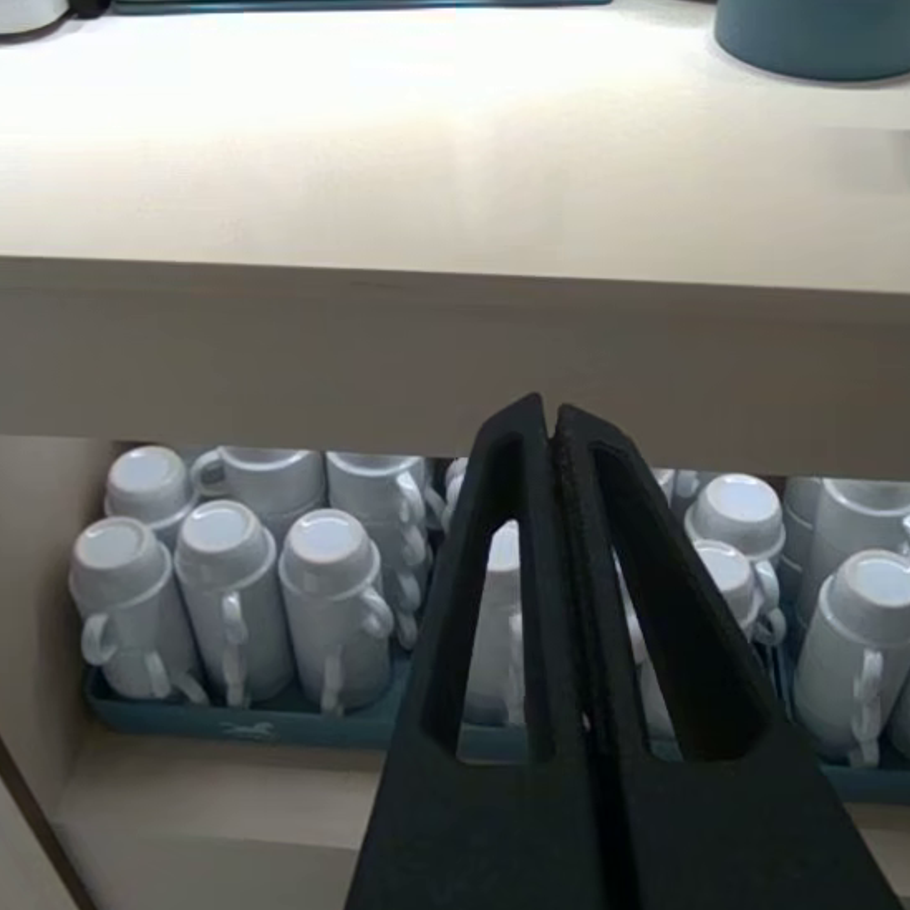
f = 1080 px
With an aperture of 5 centimeters, is the gripper too narrow for the white cup?

Yep

Which way should someone move the white cup so it appears centred left-to-right in the photo, with the camera unchanged?

Right

